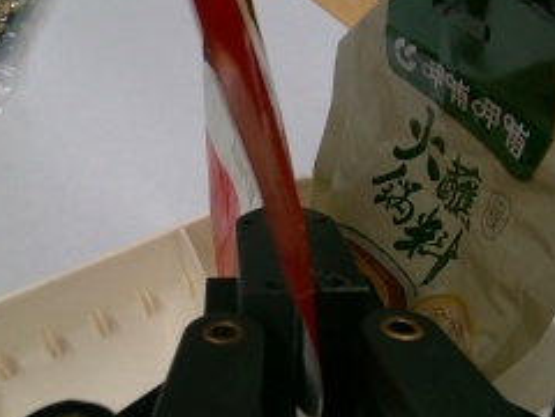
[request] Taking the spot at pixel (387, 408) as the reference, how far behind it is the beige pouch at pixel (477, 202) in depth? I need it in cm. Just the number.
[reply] 10.4
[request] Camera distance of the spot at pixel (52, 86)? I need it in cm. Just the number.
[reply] 36.8
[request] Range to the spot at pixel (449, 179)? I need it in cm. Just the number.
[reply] 18.0
